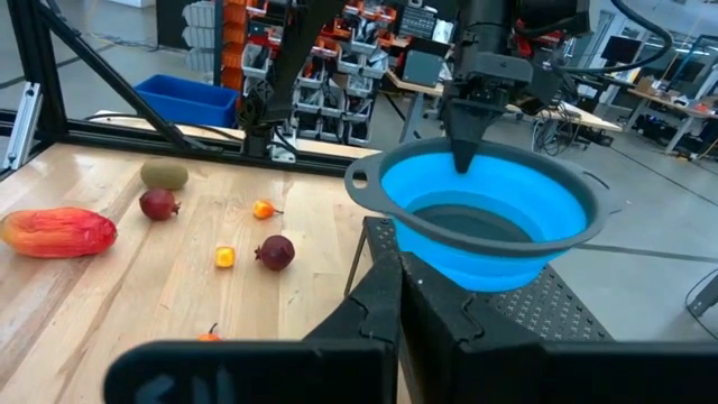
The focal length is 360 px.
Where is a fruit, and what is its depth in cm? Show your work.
Pixel: (63, 231)
Endpoints: (58, 209), (58, 257)
Apparent size = 257 - 209 = 48 px
Physical size ≈ 5.9 cm
Distance = focal length × physical size / apparent size = 360 × 5.9 / 48 = 44.2 cm
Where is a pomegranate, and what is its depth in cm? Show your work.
Pixel: (275, 253)
Endpoints: (264, 241), (288, 265)
Apparent size = √((288 - 264)² + (265 - 241)²) = 34 px
Physical size ≈ 4.7 cm
Distance = focal length × physical size / apparent size = 360 × 4.7 / 34 = 49.8 cm
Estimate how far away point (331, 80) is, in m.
2.40
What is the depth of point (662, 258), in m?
2.84
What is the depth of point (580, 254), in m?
2.62
